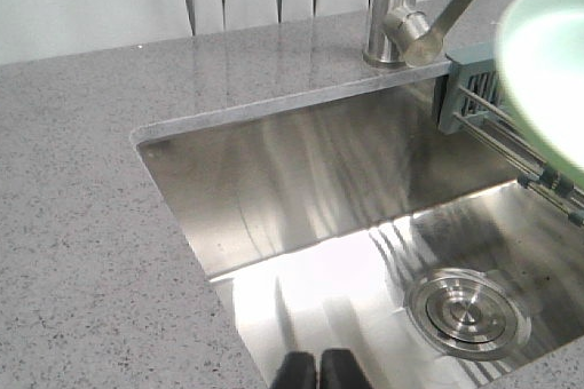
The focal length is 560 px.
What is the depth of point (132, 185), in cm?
43.7
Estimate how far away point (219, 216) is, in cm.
59.5
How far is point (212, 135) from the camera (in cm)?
53.4
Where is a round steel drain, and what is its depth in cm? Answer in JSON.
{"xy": [463, 311], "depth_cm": 63.6}
